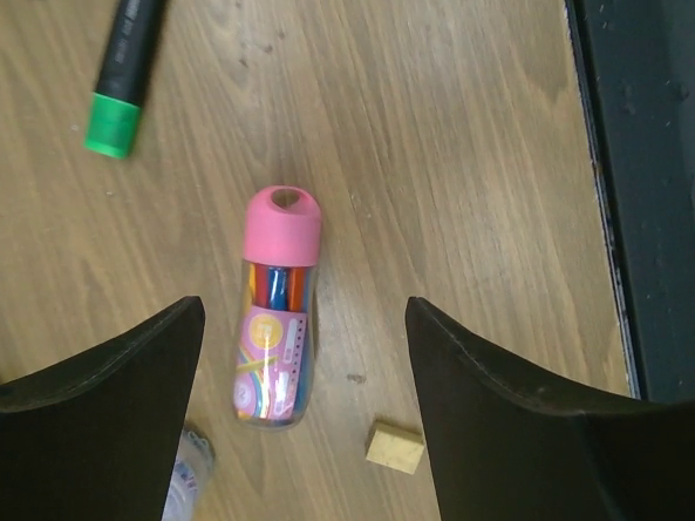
lateral gap from the gripper to the black marker: 4 inches left.
the pink-capped bottle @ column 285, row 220 left/right of gripper: Left.
fingers to the black marker forward along the gripper's pointing direction: 7 inches.
